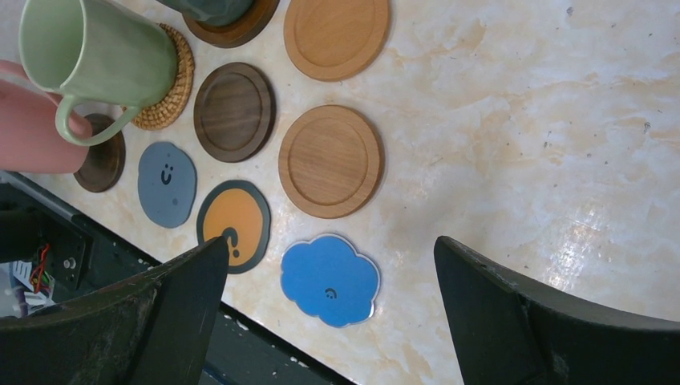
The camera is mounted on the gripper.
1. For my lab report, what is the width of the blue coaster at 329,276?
~3.4 inches
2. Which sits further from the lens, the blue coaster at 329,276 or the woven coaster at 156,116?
the woven coaster
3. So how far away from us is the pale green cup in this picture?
~10.4 inches
